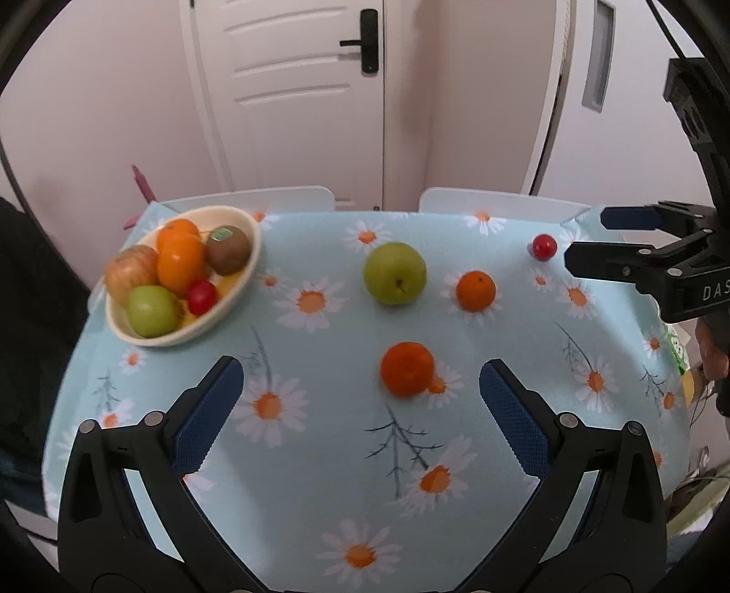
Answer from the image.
For this photo, is the bowl or the green apple at [393, 273] closer to the camera?
The green apple is nearer.
Before the grasp: does the green apple at [393, 273] fit within a 2.9 centimeters grip aperture?
no
In this picture, how far from the camera is the small red fruit at [201, 293]?
Maybe 22.5 centimeters.
